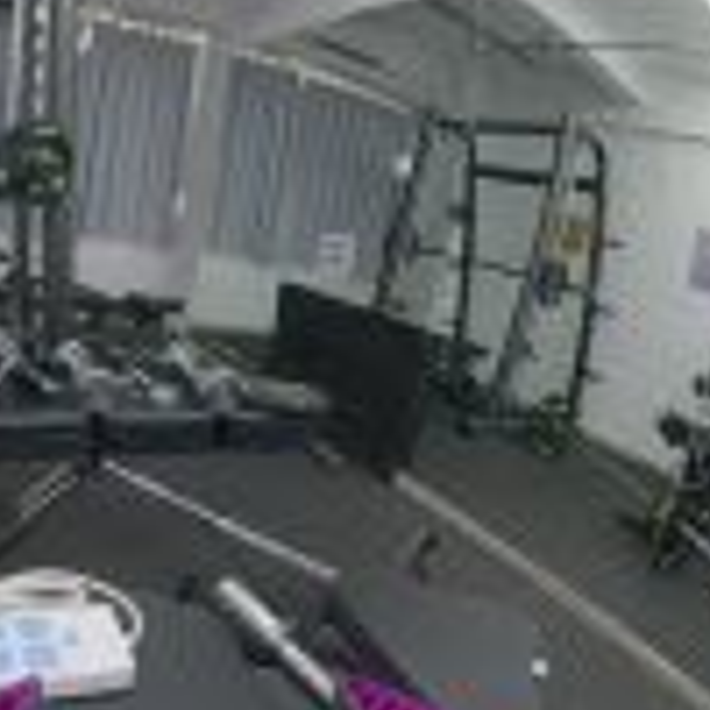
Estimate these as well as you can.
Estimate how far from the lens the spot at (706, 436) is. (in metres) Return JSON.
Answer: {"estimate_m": 2.68}
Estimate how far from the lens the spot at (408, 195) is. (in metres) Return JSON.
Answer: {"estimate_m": 5.05}
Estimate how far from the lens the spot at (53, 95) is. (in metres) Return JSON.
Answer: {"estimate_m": 1.97}
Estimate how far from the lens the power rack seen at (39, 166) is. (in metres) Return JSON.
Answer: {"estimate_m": 1.95}
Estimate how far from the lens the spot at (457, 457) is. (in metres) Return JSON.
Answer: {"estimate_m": 3.42}
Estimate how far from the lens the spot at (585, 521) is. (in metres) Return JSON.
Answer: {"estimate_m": 2.90}
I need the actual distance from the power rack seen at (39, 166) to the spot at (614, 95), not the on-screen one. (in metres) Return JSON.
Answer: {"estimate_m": 4.66}
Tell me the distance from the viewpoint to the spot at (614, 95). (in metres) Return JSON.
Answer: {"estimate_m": 4.67}
